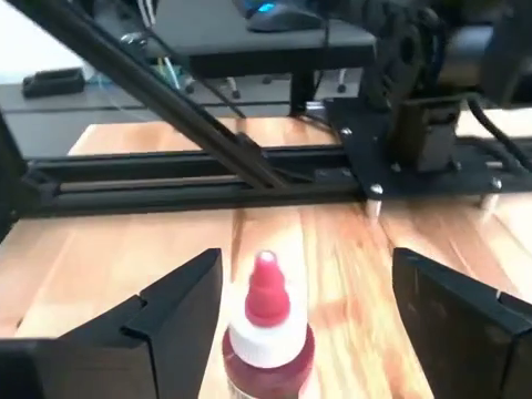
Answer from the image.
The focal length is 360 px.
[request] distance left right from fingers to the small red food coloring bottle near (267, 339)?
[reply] 1.4 centimetres to the left
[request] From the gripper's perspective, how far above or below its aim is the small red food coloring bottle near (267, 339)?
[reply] 2.6 centimetres down
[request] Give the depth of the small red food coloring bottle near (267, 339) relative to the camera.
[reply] 11.4 centimetres
